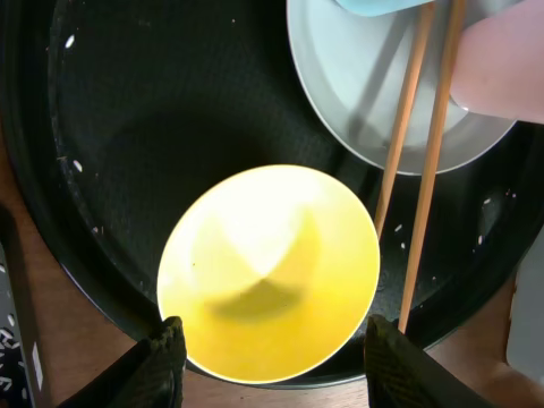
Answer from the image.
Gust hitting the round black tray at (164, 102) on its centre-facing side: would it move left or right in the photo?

left

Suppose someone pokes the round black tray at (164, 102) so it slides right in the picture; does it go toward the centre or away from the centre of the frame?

toward the centre

